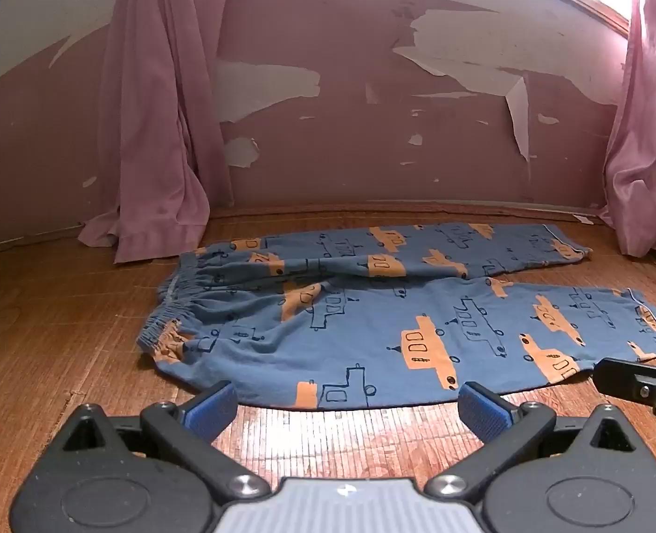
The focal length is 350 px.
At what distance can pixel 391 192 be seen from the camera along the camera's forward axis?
0.76 meters

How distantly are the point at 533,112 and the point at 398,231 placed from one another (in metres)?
0.52

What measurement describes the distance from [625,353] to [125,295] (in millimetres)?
591

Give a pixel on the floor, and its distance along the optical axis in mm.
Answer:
[65,313], 340 mm

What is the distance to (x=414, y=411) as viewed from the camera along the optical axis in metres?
0.24

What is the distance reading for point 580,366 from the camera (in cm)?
25.8

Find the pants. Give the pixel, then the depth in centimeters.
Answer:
(391, 313), 35.0 centimeters

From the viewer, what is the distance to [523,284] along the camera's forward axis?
0.41 metres

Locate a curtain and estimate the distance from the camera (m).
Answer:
[158,140], 0.558 m

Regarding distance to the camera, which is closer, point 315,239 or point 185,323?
point 185,323

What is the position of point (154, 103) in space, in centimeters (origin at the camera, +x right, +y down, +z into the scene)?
(-32.2, -30.5, 53.5)

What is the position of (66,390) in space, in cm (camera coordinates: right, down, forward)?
(-23.5, 10.3, 23.0)

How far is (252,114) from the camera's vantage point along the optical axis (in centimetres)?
67.4

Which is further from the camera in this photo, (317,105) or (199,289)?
(317,105)

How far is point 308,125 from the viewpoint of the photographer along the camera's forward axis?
0.69 m

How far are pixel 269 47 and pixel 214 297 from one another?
21.82 inches

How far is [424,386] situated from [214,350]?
0.581 ft

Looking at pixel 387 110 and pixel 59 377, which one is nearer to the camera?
pixel 59 377

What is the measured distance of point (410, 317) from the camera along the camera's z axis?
0.34 metres

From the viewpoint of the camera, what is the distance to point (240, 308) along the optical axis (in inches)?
13.53

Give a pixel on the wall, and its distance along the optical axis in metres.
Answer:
(391, 93), 0.675 metres
